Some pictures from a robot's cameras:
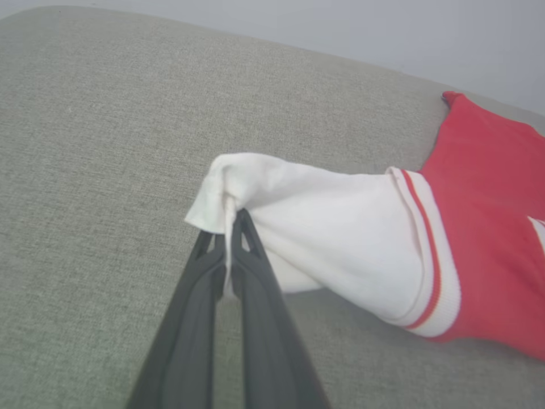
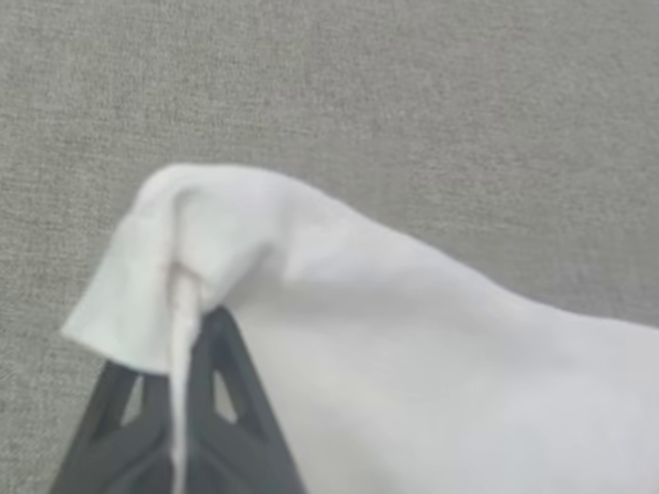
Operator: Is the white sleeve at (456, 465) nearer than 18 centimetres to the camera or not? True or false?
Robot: True.
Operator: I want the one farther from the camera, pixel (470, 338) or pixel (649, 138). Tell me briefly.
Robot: Pixel (649, 138) is deeper.
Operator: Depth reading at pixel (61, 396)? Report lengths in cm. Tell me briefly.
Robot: Close to 16.0 centimetres.
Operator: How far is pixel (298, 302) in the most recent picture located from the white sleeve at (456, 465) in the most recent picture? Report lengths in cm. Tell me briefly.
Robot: Estimated: 3.6 centimetres.
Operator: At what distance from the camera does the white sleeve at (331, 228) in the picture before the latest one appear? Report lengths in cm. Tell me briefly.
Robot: It's about 11.5 centimetres away.
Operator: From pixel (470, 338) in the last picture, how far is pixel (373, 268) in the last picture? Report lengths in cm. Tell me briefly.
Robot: Estimated: 2.1 centimetres.
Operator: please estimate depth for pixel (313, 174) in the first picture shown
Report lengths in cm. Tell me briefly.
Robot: 11.3 centimetres or so.
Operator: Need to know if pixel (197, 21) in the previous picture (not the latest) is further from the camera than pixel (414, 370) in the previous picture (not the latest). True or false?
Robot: True.
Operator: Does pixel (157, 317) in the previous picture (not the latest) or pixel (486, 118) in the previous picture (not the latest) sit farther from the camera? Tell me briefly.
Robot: The more distant is pixel (486, 118) in the previous picture (not the latest).
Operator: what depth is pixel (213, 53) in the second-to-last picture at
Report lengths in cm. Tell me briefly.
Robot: Around 30.0 centimetres.
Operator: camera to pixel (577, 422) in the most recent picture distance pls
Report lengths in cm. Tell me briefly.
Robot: About 12.2 centimetres.
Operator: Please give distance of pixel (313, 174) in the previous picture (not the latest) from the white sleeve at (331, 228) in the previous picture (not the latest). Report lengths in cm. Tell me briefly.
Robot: It's about 2.3 centimetres.
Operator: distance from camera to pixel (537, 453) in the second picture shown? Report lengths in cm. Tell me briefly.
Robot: Close to 12.0 centimetres.
